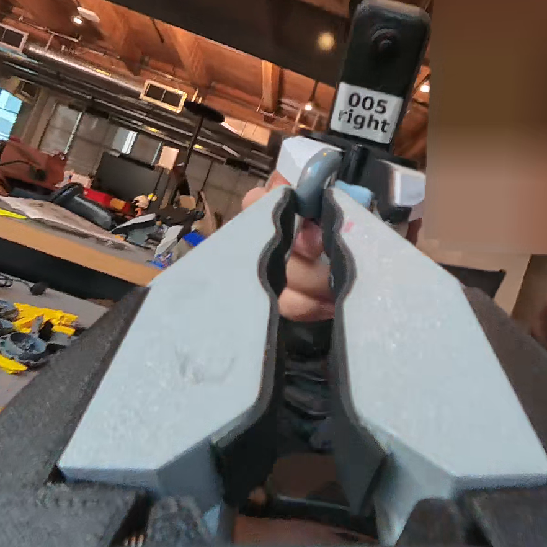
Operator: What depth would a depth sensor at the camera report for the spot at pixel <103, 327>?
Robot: Roughly 3.5 inches.
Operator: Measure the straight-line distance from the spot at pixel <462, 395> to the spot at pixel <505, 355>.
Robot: Around 0.5 inches, point to point.
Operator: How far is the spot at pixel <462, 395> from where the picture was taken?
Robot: The spot at pixel <462, 395> sits about 2.9 inches away.
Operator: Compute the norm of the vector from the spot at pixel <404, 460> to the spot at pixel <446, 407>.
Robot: roughly 0.4 inches
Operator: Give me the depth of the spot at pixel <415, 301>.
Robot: Somewhere near 3.5 inches.
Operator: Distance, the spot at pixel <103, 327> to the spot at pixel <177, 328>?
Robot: About 0.5 inches apart.
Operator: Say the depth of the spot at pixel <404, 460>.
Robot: Close to 2.6 inches.
